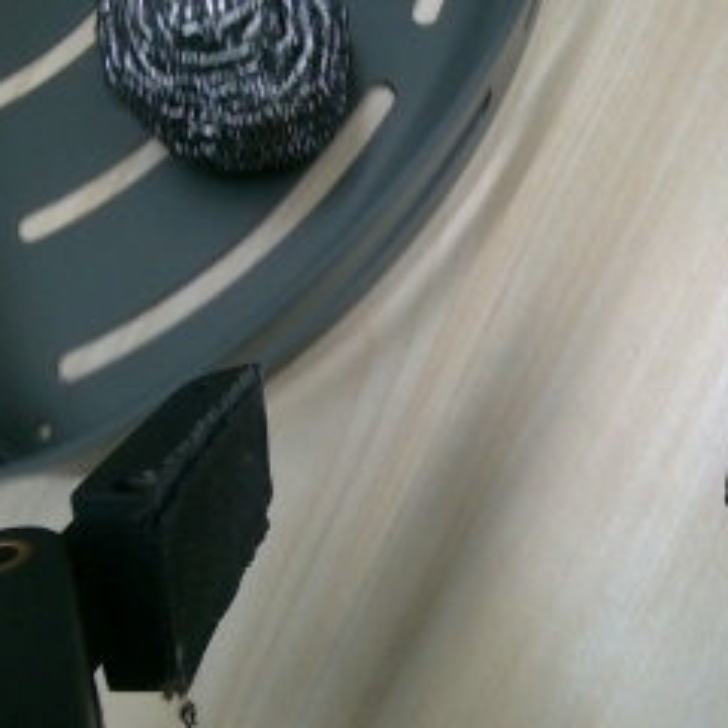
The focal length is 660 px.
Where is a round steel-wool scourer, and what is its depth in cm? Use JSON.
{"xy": [225, 68], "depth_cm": 14.4}
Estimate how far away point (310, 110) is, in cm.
15.8
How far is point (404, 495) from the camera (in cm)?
17.0
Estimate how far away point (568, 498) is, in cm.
17.0
